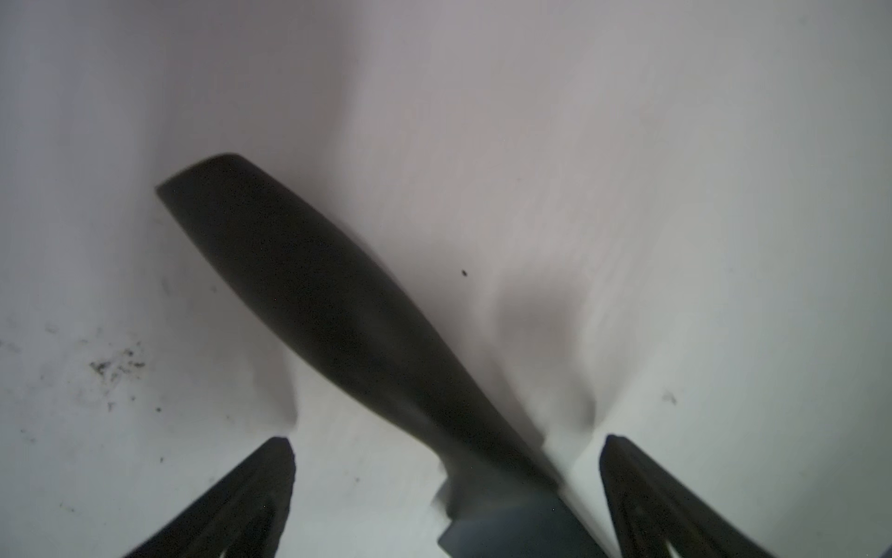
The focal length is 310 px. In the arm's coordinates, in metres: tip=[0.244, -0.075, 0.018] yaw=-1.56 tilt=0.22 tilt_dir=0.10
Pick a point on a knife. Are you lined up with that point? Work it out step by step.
Knife: pixel (314, 289)
Where the gripper would land: (445, 456)
Error right in the picture ≈ -0.032 m
Error up in the picture ≈ 0.051 m
Picture right, in the arm's axes = (cos(yaw), sin(yaw)) = (cos(-1.56), sin(-1.56)) = (0.011, -1.000)
Picture up, in the arm's axes = (-sin(yaw), cos(yaw)) = (1.000, 0.011)
Move = error right × picture right + error up × picture up = -0.032 × (0.011, -1.000) + 0.051 × (1.000, 0.011) = (0.051, 0.033) m
Target = tip + move = (0.244, -0.075) + (0.051, 0.033) = (0.295, -0.042) m
Distance to move = √(0.051² + 0.033²) = 0.061 m
Lined up (within 0.02 m)? 0.061 ≥ 0.02, so no
